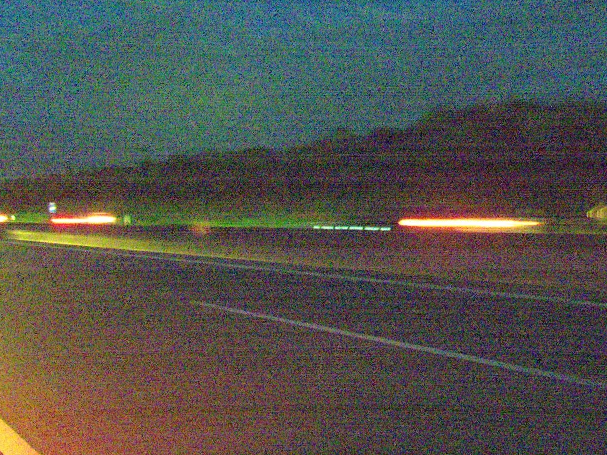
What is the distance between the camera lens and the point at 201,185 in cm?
6512

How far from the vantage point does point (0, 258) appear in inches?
756

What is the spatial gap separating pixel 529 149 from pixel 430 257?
2634 centimetres

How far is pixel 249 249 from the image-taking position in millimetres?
15400

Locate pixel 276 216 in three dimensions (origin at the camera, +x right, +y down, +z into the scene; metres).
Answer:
(-2.49, -1.00, 47.41)

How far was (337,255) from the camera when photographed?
41.8 ft

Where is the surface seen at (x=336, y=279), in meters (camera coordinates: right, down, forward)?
(0.71, 1.08, 10.71)

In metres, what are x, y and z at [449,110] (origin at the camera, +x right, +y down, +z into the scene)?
(12.75, -9.92, 42.26)

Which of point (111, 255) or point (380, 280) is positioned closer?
point (380, 280)

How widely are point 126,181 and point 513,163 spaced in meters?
64.7

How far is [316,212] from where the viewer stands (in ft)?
146

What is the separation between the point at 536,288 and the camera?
28.5ft

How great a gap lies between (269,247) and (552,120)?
25.5m

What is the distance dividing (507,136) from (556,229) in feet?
91.1

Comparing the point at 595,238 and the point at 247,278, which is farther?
the point at 247,278

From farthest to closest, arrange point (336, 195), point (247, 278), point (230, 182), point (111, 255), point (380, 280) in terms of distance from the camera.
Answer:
point (230, 182)
point (336, 195)
point (111, 255)
point (247, 278)
point (380, 280)

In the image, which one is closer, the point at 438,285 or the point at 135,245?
the point at 438,285

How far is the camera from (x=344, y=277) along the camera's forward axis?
1089cm

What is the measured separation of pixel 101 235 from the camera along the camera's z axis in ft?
76.3

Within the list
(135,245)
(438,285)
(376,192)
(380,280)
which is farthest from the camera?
(376,192)

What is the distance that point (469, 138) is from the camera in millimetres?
37029

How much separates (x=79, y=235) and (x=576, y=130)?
30.6 meters

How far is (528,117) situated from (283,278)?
101 feet
